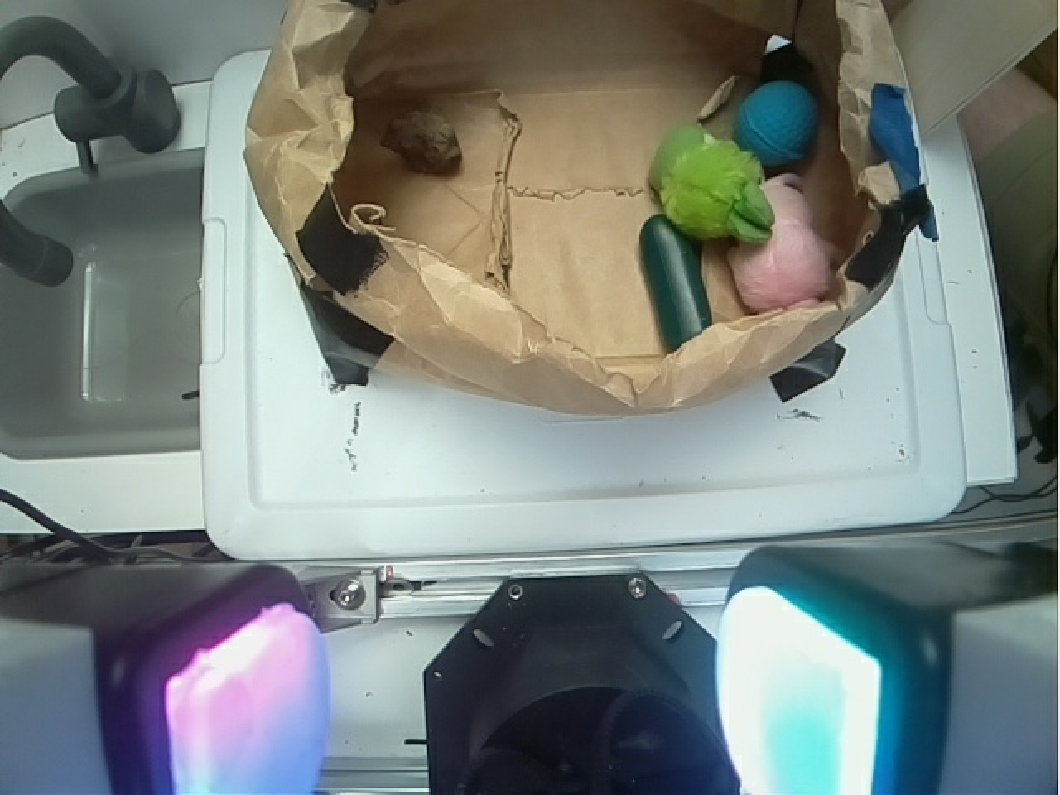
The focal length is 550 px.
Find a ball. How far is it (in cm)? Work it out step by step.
Position in the image: (779, 121)
Opposite edges: (747, 94), (808, 148)
Size in pixels = √((808 - 747)² + (148 - 94)²) = 81 px
True size ≈ 4.1 cm
Depth = focal length · true size / size in pixels = 550 · 4.1 / 81 = 27.8 cm
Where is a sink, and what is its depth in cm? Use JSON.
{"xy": [101, 330], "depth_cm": 32.6}
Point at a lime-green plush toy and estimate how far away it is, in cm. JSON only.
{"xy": [713, 184], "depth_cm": 24.1}
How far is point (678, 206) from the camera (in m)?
0.253
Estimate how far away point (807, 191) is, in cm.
28.3
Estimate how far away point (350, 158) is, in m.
0.297
